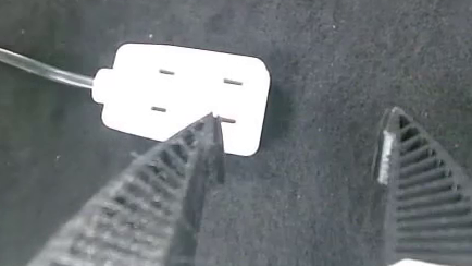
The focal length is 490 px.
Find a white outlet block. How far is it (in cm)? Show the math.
Location: (182, 95)
Edge pixels: (94, 79), (266, 109)
Size in the image = √((266 − 94)² + (109 − 79)²) = 175 px
Physical size ≈ 5.8 cm
Distance from the camera = focal length × physical size ÷ size in the image = 490 × 5.8 ÷ 175 = 16.2 cm
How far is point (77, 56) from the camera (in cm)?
17.9
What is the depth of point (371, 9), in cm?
16.9
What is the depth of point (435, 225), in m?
0.092
